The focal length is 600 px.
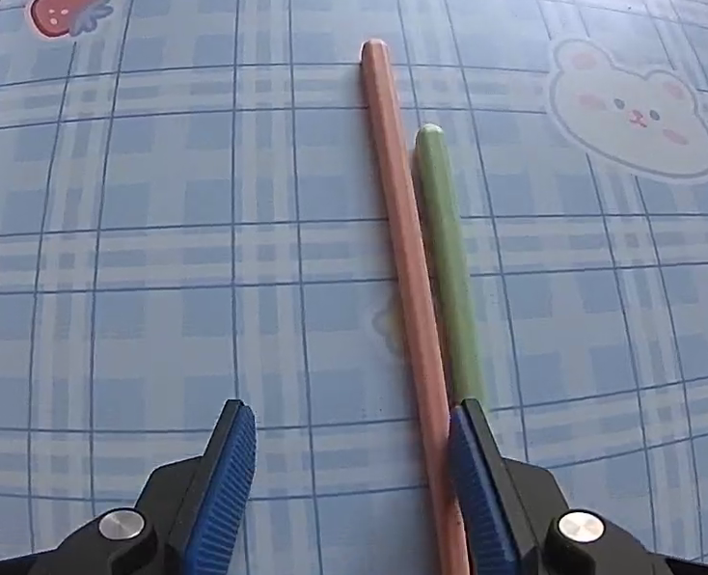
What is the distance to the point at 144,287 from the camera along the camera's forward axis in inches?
5.43

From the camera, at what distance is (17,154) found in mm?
144

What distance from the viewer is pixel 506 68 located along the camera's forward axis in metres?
0.172

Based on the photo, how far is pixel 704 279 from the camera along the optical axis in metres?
0.157

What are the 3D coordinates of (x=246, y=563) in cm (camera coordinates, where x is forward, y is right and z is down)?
(12.1, -2.4, 6.2)

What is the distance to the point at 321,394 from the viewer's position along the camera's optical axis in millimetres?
135

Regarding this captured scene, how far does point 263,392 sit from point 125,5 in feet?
0.421

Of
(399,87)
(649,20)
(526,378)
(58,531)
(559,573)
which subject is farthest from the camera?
(649,20)

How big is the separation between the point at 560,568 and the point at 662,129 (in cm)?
15.6

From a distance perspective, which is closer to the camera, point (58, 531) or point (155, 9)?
point (58, 531)

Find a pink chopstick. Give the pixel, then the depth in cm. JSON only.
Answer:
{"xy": [415, 295], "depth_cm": 14.2}

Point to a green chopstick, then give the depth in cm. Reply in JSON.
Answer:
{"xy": [449, 256], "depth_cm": 14.7}

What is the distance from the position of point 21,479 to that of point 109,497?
23 millimetres

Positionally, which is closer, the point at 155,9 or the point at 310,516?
the point at 310,516

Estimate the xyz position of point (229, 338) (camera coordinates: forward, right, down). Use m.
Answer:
(0.137, -0.029, 0.012)

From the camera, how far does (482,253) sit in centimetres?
15.1

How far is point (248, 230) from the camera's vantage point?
5.73 inches

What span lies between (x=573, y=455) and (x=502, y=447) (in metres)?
0.019

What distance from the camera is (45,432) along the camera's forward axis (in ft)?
0.407
